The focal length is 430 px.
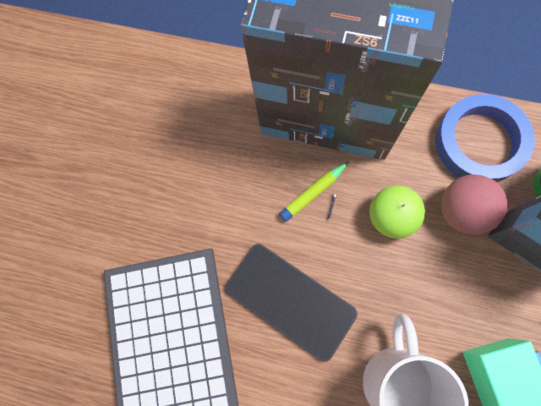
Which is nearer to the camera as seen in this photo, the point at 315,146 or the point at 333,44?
the point at 333,44

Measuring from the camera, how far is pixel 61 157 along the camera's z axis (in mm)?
560

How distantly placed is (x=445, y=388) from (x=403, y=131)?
0.974 ft

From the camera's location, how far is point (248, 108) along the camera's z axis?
0.562 metres

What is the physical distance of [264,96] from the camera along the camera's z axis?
0.451m

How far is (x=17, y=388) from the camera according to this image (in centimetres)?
49.3

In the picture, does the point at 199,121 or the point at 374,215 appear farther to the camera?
the point at 199,121

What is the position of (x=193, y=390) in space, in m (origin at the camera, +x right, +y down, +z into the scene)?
(-0.083, 0.202, 0.466)

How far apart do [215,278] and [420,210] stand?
0.794 ft

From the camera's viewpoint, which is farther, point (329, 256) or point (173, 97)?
point (173, 97)

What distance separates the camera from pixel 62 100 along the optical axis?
58.1 centimetres

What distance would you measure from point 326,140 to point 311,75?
0.142 m

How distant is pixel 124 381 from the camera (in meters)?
0.473

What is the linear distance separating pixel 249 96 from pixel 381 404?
0.389 meters

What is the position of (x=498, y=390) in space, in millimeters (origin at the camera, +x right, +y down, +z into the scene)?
(222, 182, 420)

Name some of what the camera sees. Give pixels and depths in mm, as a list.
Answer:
- box (342, 68): 364 mm
- mug (411, 375): 469 mm

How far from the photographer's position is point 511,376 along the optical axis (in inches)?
16.62

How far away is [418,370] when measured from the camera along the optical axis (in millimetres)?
470
